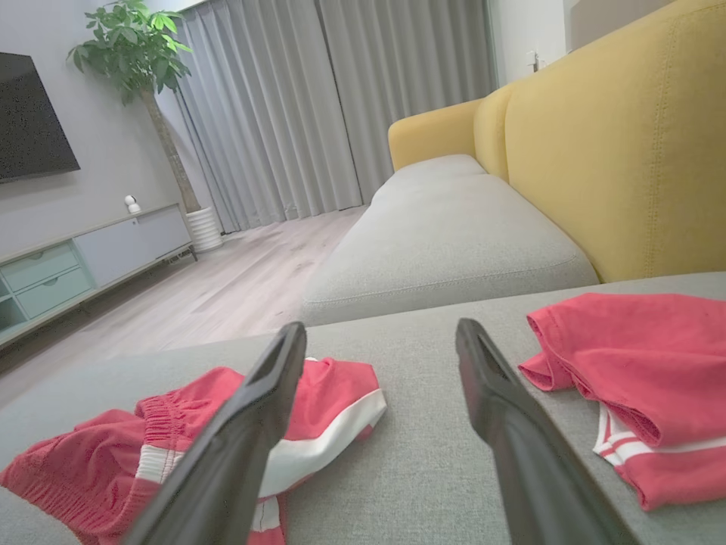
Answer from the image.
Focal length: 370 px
What is the depth value of the spot at pixel <61, 318>? No need to be exact. Tell me briefly.
Roughly 2.5 m.

Depth estimate for the spot at pixel <125, 398>, please. No need to be exact. Tell me briefly.
0.4 m.

Estimate how far from the lens the spot at pixel <28, 46> is. No need to be exact. Tell me briefly.
About 2.5 m.

Work out whether the spot at pixel <396, 263> or the spot at pixel <309, 38> is the more distant one. Tell me briefly.
The spot at pixel <309, 38> is the farther one.

what is distance of the spot at pixel <201, 175> to the camera
No need to be exact. Tell me briefly.
About 4.2 m from the camera.

Give the depth of the spot at pixel <683, 289> relative to the camera. No need to be exact. Tell me briefly.
Estimated at 0.4 m.

